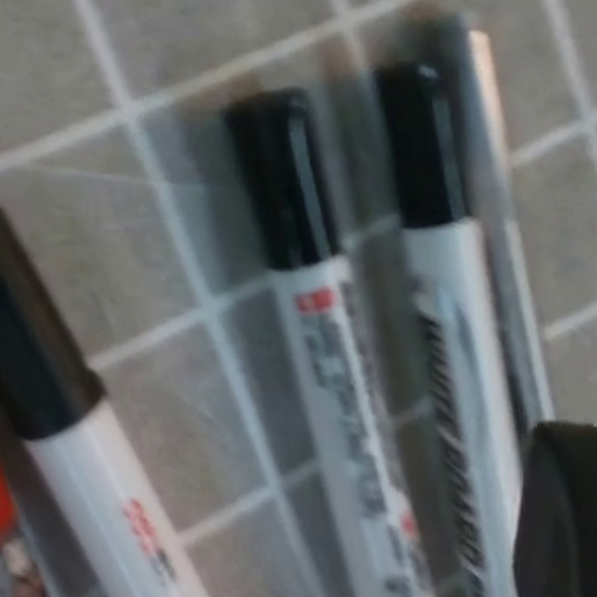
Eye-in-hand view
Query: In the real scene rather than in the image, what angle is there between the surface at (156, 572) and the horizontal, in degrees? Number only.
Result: 9
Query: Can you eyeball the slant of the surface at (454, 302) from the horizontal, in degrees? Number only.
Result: 22
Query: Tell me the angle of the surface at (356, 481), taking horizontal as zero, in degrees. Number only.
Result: 20
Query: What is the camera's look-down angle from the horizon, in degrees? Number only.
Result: 63
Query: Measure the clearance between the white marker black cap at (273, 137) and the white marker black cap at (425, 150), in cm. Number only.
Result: 1.6
